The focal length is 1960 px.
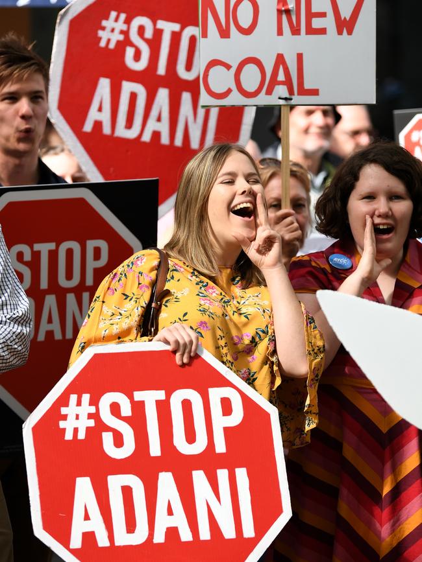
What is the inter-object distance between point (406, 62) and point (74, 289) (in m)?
18.5

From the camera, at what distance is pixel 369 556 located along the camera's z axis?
5914 mm

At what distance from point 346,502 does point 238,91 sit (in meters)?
1.59

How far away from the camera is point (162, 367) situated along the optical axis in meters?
4.75

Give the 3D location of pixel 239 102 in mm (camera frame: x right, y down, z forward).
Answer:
(100, -619, 6797)

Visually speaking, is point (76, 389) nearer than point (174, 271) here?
Yes

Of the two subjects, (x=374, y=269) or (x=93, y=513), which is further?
(x=374, y=269)

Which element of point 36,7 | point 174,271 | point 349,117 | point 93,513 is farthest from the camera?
point 349,117

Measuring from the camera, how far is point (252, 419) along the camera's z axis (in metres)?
4.68

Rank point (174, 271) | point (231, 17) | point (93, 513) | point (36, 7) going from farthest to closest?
point (36, 7) → point (231, 17) → point (174, 271) → point (93, 513)

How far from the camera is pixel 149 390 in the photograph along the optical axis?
4.72 meters

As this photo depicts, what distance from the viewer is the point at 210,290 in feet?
18.1

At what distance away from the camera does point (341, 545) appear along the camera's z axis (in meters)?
5.95

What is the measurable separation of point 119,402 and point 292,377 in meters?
1.03

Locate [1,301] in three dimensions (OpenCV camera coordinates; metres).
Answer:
(-0.56, 0.06, 5.23)

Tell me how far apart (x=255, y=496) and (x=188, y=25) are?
3948mm

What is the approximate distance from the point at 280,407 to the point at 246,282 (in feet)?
1.34

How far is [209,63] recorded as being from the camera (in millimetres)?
6754

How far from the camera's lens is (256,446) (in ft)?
15.3

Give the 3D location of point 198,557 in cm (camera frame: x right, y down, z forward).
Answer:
(-3, 64, 452)

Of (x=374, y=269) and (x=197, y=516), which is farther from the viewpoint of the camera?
(x=374, y=269)

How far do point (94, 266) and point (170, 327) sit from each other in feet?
5.18

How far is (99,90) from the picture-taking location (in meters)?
8.05
